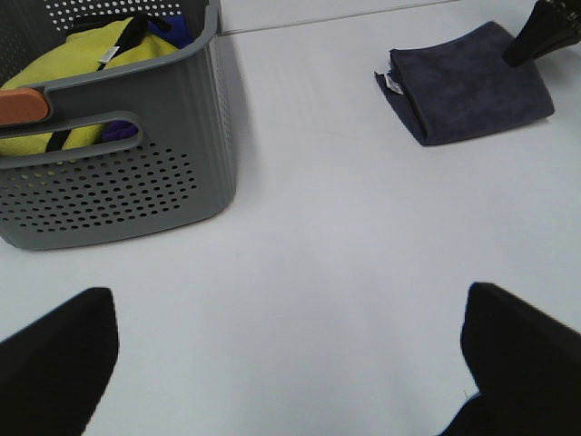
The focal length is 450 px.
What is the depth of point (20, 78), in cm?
45.4
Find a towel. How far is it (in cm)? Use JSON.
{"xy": [467, 82], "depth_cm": 52.7}
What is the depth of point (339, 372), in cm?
34.4
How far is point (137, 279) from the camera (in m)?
0.404
